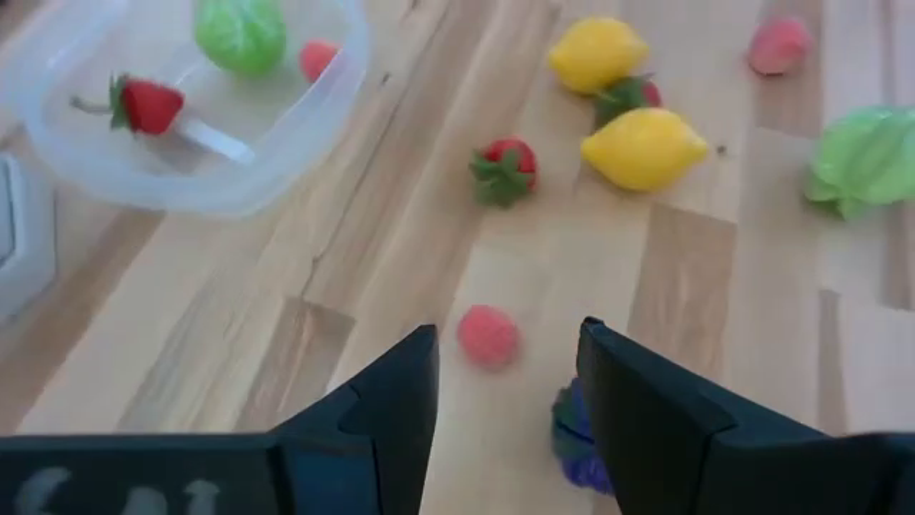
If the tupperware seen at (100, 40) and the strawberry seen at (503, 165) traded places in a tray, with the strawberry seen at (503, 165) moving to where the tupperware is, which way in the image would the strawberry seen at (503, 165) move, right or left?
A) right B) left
B) left
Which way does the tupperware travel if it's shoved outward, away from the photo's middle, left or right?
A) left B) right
A) left
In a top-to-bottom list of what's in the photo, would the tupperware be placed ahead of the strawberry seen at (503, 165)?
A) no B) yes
B) yes
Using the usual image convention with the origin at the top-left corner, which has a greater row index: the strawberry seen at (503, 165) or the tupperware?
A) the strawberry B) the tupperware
A) the strawberry
